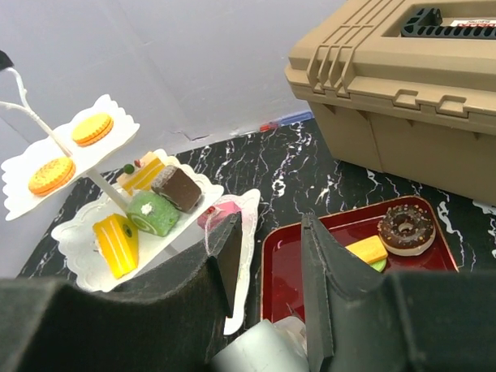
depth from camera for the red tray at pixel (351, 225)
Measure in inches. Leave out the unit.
19.9
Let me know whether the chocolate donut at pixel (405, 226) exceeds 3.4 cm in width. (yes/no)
yes
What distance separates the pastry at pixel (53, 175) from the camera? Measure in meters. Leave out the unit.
0.350
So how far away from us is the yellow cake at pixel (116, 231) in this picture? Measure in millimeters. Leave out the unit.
412
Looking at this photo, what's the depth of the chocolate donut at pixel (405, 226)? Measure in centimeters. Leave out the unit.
45.1
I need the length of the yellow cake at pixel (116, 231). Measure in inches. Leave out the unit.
2.7
